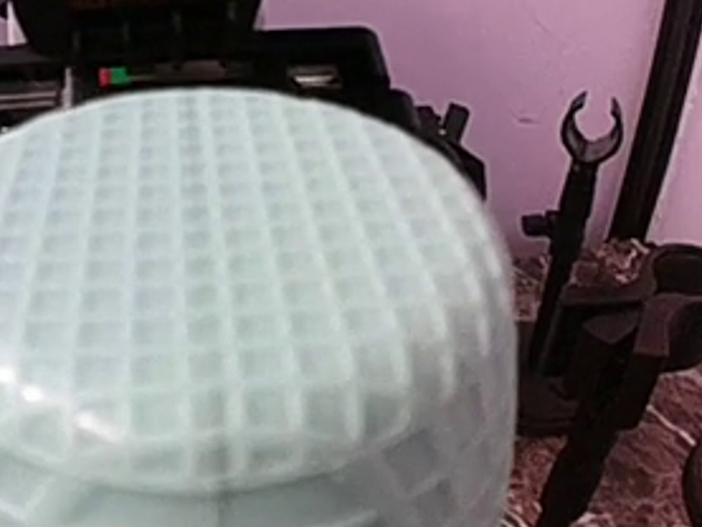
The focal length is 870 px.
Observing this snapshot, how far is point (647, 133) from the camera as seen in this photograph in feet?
2.688

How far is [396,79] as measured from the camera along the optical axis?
700mm

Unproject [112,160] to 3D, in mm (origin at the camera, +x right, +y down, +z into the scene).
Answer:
(-18, -8, 64)

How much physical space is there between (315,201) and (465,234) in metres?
0.011

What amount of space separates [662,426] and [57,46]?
58.1 centimetres

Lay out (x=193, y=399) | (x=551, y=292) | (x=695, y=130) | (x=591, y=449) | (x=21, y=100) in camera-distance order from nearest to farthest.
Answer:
1. (x=193, y=399)
2. (x=21, y=100)
3. (x=591, y=449)
4. (x=551, y=292)
5. (x=695, y=130)

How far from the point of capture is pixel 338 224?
62mm

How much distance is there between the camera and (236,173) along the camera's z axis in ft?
0.213

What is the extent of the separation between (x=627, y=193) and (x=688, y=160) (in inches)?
3.11

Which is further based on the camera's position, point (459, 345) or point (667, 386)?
point (667, 386)

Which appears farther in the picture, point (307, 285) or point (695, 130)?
point (695, 130)

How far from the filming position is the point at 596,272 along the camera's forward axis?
0.781m

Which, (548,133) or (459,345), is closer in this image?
(459,345)

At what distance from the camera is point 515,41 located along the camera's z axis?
72.1cm

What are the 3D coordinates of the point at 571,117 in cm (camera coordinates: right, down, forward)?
(13.6, -8.6, 51.8)

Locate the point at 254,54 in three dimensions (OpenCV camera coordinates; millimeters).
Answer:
(-18, -41, 165)

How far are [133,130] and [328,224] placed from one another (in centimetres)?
1.9

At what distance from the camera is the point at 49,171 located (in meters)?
0.062

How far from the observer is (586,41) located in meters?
0.749

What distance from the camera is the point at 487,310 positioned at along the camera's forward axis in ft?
0.197

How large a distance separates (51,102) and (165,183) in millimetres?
108

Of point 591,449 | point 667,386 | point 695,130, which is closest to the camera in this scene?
point 591,449
